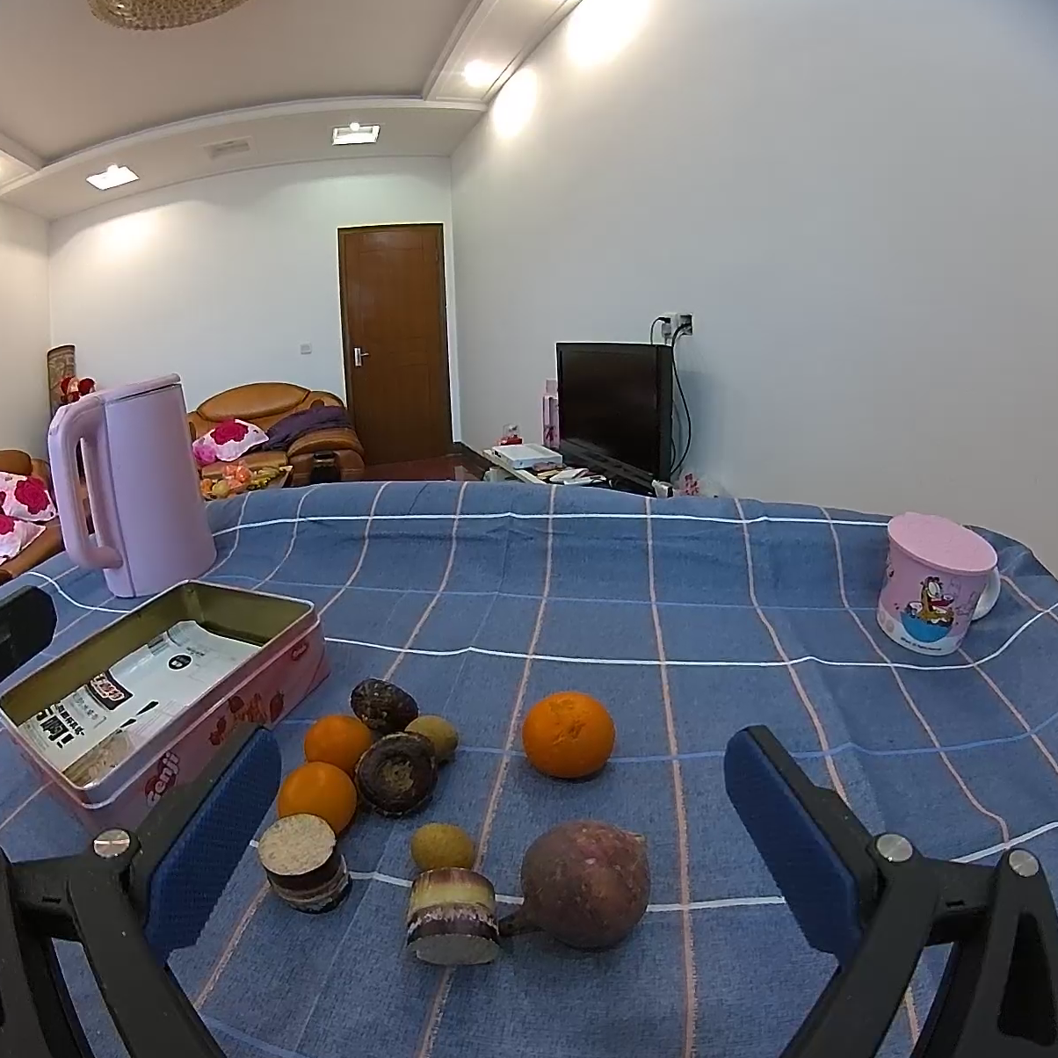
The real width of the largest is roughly 5 cm.
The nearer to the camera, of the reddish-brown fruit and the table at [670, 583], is the reddish-brown fruit.
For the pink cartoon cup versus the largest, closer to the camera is the largest.
